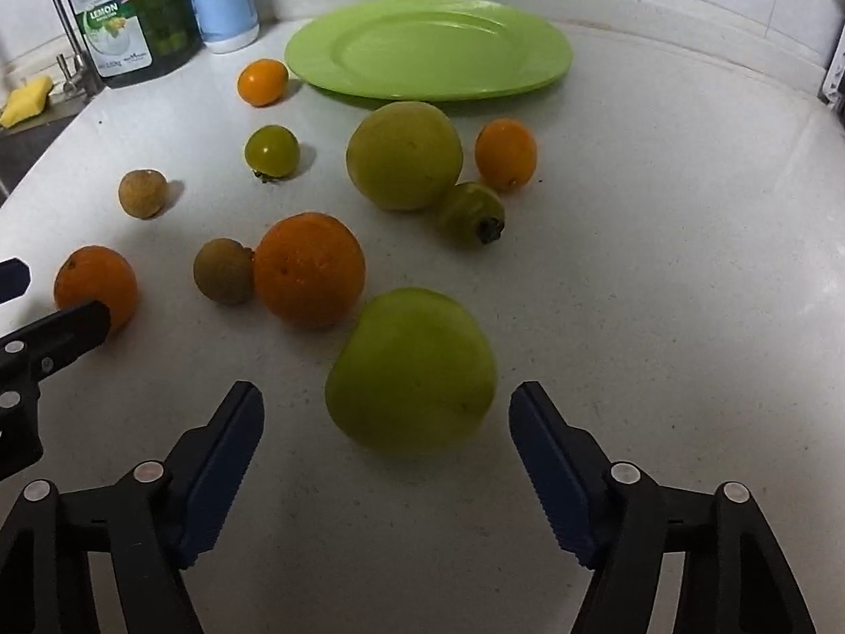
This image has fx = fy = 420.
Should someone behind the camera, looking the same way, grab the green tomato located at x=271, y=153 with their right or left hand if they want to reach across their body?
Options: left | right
right
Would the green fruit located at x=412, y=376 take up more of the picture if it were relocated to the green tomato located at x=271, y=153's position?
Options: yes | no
no
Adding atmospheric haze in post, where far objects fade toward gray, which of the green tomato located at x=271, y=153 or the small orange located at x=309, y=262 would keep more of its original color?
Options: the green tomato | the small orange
the small orange
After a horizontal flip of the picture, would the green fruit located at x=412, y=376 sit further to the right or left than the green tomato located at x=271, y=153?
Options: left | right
left
